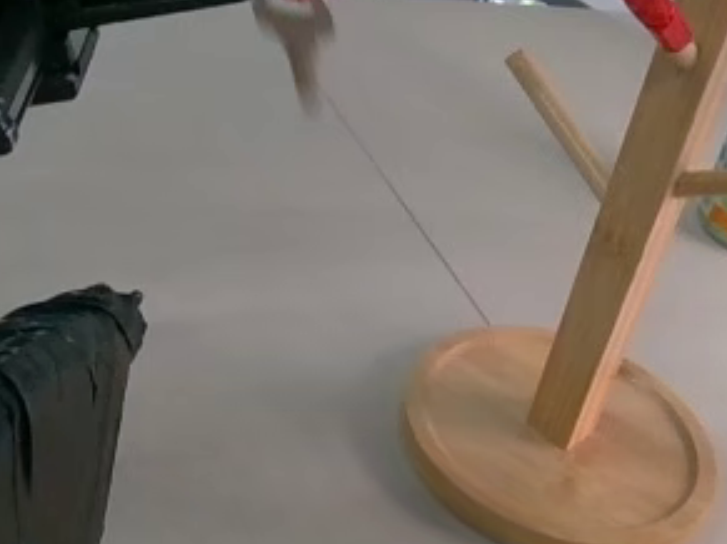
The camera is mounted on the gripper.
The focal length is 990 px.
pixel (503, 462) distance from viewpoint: 15 inches
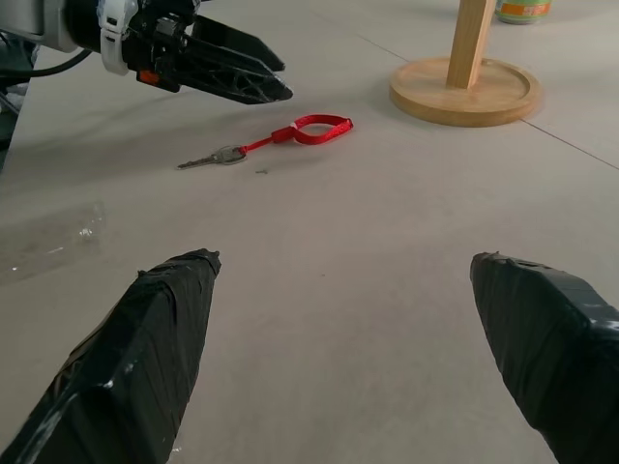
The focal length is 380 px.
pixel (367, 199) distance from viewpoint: 10 inches
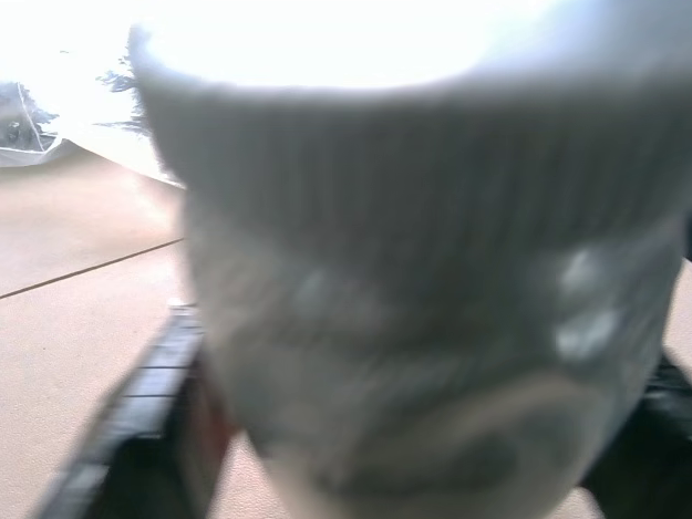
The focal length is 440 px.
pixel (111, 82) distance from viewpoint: 11 inches
